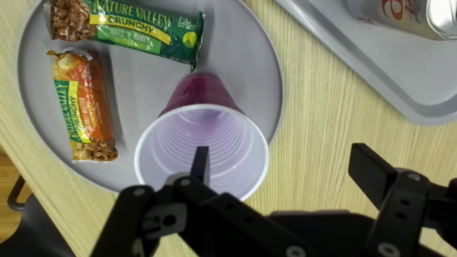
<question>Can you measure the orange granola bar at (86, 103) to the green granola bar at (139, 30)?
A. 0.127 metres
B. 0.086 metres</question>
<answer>B</answer>
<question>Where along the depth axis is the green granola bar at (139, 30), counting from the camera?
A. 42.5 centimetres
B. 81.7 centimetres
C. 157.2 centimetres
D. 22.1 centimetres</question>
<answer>D</answer>
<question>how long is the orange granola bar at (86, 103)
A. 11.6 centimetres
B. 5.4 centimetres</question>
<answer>A</answer>
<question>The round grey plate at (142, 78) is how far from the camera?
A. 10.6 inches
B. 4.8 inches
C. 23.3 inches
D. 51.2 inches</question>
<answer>A</answer>
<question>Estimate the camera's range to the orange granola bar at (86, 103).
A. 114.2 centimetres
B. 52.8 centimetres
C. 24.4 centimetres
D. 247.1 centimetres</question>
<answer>C</answer>
